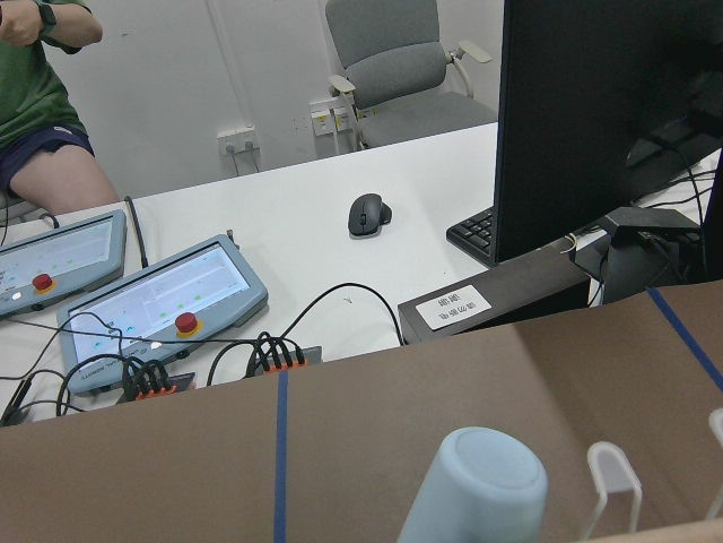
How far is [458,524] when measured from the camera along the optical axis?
10.27 inches

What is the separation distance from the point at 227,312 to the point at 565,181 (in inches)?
19.11

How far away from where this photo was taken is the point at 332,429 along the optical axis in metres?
0.491

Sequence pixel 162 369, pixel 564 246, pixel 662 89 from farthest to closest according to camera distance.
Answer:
1. pixel 564 246
2. pixel 162 369
3. pixel 662 89

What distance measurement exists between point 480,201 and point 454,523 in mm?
727

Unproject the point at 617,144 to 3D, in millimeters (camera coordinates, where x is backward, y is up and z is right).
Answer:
(-557, 134, 272)

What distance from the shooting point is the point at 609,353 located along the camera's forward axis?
0.502m

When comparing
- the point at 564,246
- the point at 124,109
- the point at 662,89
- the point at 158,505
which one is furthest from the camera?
the point at 124,109

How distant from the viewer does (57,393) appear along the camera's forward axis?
73.2 centimetres

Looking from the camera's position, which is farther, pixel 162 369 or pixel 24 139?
pixel 24 139

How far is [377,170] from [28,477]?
30.98 inches

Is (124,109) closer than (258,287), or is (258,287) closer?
(258,287)

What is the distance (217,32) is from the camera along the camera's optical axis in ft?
6.863

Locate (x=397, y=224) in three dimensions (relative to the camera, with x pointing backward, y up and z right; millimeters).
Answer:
(-914, 79, 60)

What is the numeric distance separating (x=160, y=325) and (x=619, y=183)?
2.099ft

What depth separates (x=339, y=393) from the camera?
0.522 metres

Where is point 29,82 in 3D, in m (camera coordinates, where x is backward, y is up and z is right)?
(-1.347, 0.486, -0.862)

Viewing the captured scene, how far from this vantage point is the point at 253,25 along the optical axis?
2092 mm

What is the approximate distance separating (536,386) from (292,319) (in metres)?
0.390

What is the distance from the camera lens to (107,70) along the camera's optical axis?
2129 millimetres

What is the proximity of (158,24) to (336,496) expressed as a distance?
212.5cm

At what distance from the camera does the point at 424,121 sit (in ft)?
6.465

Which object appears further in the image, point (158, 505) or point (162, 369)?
point (162, 369)
